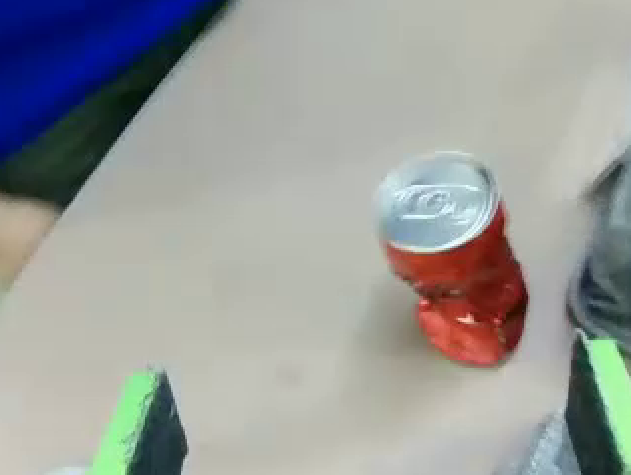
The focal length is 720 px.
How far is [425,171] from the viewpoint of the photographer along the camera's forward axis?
30.0 centimetres

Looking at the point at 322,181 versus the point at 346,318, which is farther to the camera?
the point at 322,181

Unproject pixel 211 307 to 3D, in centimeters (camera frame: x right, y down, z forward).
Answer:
(-5.9, 4.0, 41.0)

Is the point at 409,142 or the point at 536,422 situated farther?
the point at 409,142

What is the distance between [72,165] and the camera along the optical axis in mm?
537

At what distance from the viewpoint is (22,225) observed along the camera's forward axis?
0.493 m

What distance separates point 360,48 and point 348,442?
0.889 feet

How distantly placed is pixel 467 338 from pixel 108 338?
0.205 meters

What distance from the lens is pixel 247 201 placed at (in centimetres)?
44.3

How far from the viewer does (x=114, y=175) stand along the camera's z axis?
466 mm

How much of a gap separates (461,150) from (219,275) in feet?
0.548

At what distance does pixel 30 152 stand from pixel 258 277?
0.220 meters

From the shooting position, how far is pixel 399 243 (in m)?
0.284

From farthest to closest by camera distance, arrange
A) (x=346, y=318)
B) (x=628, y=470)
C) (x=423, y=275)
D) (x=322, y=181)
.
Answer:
(x=322, y=181), (x=346, y=318), (x=423, y=275), (x=628, y=470)

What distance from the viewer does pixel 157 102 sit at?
1.616 feet

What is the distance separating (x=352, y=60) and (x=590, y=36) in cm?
17.3

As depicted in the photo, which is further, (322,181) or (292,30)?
(292,30)

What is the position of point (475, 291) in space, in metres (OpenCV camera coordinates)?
(0.070, 0.024, 0.309)

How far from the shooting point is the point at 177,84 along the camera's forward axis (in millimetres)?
499

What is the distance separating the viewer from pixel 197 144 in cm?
46.9

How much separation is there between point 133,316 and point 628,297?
27.5 cm

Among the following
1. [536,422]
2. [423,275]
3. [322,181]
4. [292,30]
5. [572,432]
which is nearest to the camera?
[572,432]

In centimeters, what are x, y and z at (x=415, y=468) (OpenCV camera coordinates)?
(5.2, 11.7, 35.1)
